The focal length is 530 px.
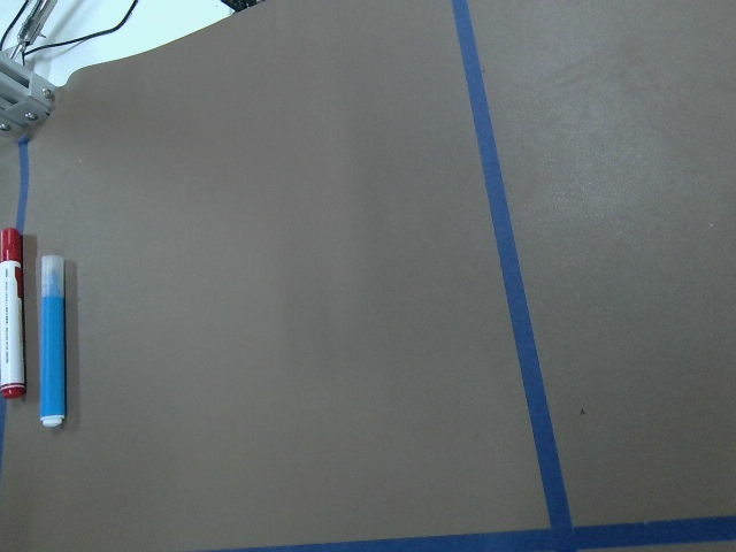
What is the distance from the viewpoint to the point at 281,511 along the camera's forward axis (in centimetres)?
31.1

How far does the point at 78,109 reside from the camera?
1.560 feet

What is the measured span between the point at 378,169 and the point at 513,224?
0.10m

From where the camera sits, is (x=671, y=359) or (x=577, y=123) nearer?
(x=671, y=359)

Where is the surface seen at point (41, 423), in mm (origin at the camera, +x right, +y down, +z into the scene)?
(-243, 112, 394)

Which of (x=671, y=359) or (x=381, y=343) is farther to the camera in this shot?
(x=381, y=343)

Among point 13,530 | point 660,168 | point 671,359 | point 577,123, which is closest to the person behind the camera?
point 671,359

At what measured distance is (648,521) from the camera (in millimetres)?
247

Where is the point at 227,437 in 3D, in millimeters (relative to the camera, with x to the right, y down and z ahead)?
(-90, 104, 336)

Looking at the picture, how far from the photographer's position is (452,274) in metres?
0.31

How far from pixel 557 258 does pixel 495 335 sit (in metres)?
0.06

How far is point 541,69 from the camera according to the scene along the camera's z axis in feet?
1.07

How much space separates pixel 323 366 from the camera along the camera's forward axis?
0.33 metres

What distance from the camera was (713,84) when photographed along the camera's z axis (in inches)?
11.35

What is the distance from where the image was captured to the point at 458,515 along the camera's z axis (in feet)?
0.91

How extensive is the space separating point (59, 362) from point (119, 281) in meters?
0.07

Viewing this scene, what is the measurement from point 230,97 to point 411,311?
230 millimetres

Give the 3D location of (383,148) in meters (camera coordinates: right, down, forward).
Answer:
(0.010, -0.083, 0.352)

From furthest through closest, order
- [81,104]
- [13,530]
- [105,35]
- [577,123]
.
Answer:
1. [105,35]
2. [81,104]
3. [13,530]
4. [577,123]

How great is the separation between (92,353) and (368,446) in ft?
0.75

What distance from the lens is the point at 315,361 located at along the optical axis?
0.33 metres

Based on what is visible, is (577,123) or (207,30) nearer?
(577,123)

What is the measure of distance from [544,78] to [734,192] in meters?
0.12
